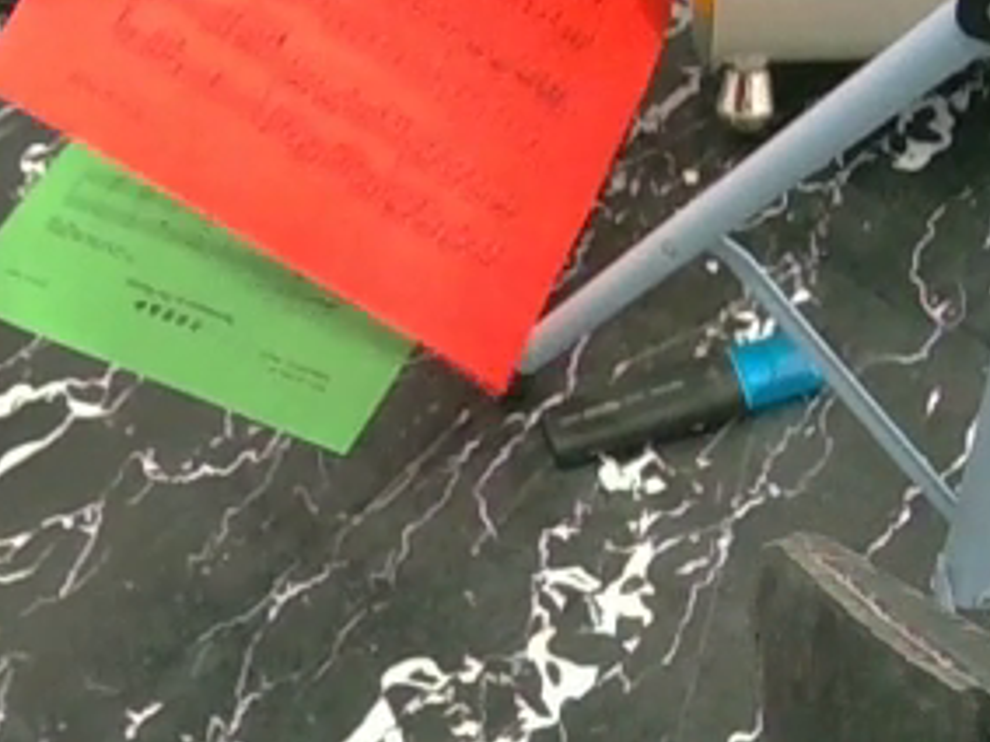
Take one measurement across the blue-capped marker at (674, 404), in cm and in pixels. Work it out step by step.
Real span ~ 9.9 cm
Edge pixels: (551, 446), (806, 360)
Apparent span = sqrt((806 - 551)**2 + (446 - 360)**2) = 269 px
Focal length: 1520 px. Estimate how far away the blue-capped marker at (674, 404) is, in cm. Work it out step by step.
Depth = focal length * real span / apparent span = 1520 * 9.9 / 269 = 55.9 cm
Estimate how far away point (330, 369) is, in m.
0.612
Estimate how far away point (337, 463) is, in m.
0.587
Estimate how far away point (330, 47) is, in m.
0.512
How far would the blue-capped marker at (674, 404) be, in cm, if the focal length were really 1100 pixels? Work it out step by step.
Depth = focal length * real span / apparent span = 1100 * 9.9 / 269 = 40.5 cm
